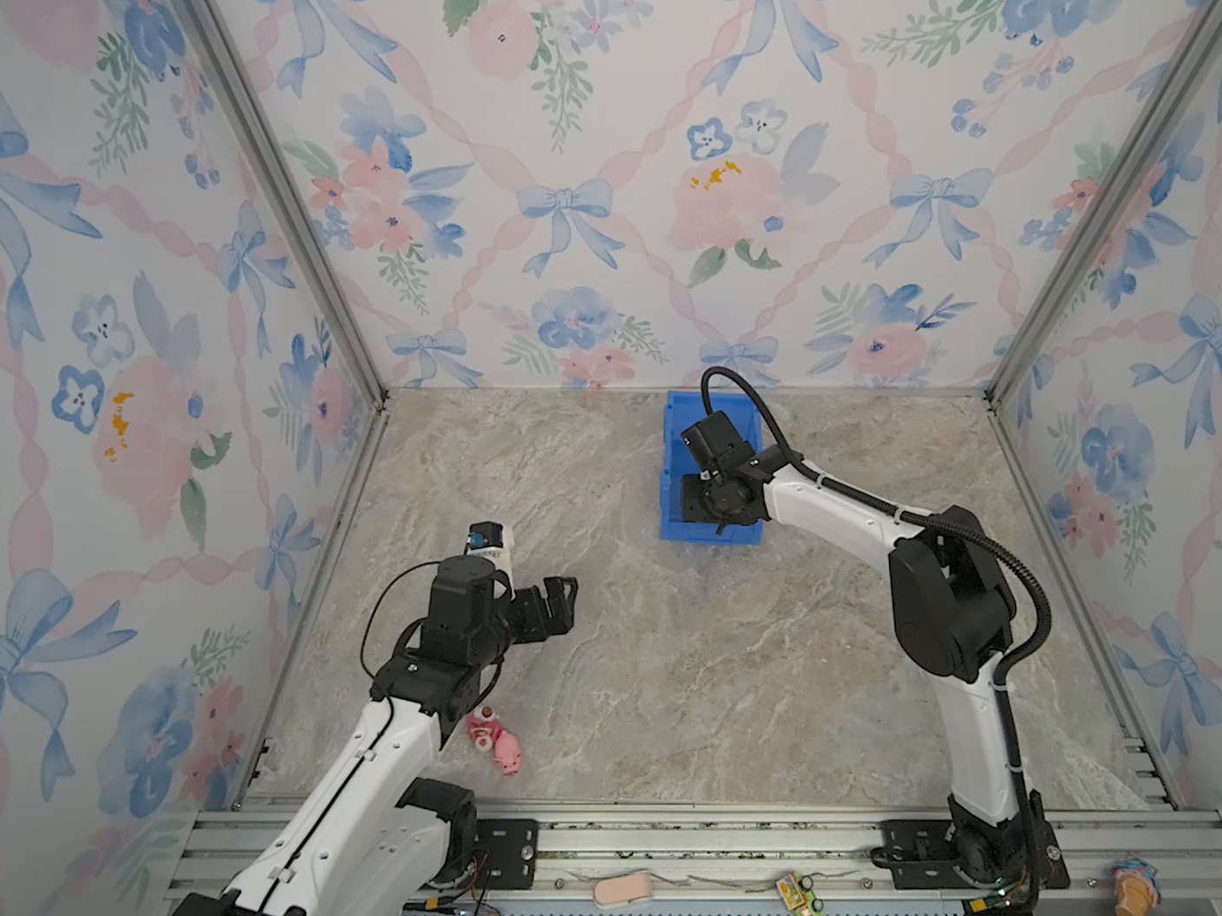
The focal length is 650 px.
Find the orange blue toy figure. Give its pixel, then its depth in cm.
(1137, 885), 71.1 cm
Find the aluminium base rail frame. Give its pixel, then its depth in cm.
(612, 876), 73.0 cm
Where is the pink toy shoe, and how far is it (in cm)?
(483, 728), 80.6 cm
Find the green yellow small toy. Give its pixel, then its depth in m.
(797, 892), 0.711 m
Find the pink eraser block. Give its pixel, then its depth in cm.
(617, 889), 71.4 cm
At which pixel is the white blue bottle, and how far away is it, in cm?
(487, 539), 74.2 cm
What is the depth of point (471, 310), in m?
1.123
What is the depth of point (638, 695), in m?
0.878
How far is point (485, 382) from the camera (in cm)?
125.5
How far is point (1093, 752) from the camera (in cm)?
83.3
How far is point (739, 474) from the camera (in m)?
0.734
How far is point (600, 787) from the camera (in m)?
0.807
